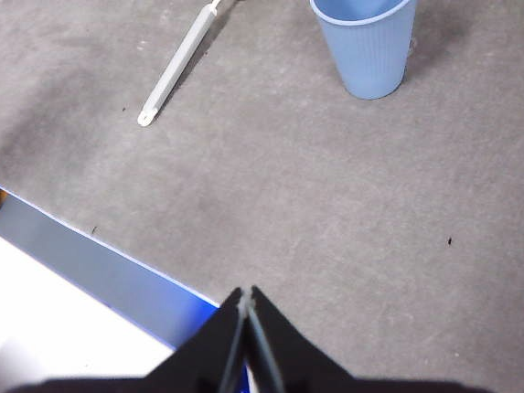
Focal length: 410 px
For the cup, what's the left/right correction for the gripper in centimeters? 9 cm to the right
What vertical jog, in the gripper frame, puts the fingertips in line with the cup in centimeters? 9 cm up
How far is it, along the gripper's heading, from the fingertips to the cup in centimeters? 22 cm
